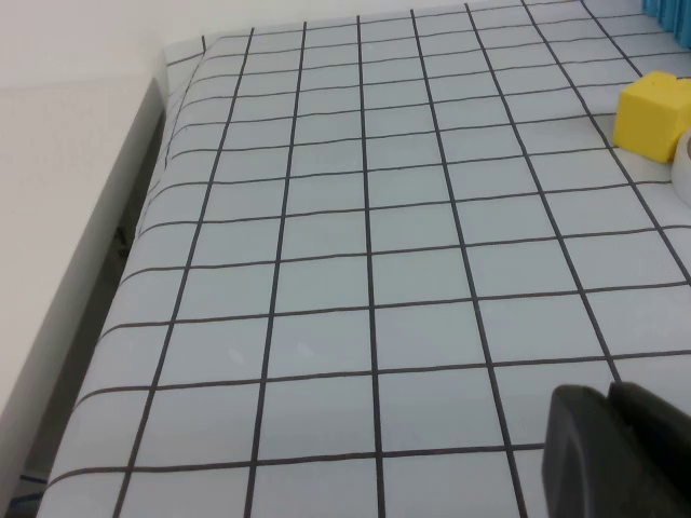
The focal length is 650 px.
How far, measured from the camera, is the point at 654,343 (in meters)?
0.285

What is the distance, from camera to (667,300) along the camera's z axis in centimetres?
30.3

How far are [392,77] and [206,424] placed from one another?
0.345m

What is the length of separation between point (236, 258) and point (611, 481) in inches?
11.94

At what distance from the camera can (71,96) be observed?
2.142 ft

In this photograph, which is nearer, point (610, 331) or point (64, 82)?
point (610, 331)

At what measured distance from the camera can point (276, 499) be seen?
24.9 centimetres

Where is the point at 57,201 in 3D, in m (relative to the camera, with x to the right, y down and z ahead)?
(-0.220, -0.049, 0.501)

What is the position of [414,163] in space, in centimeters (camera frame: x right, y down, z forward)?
(4.2, -6.6, 42.3)

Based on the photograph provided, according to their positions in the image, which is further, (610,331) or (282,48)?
(282,48)

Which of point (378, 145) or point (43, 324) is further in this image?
point (378, 145)

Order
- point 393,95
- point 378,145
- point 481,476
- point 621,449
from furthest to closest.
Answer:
point 393,95 → point 378,145 → point 481,476 → point 621,449

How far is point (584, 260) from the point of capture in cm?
33.1

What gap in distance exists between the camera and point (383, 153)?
1.435 feet

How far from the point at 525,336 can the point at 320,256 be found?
0.120m

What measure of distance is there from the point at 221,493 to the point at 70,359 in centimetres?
21.7

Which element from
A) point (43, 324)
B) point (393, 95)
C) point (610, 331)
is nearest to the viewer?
point (610, 331)

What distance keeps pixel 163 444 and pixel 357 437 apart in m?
0.081

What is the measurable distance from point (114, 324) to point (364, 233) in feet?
0.464

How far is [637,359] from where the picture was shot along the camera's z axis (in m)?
0.280

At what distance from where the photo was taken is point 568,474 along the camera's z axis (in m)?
0.101

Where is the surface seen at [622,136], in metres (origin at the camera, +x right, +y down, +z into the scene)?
(0.162, -0.077, 0.392)

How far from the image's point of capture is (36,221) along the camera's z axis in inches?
18.97
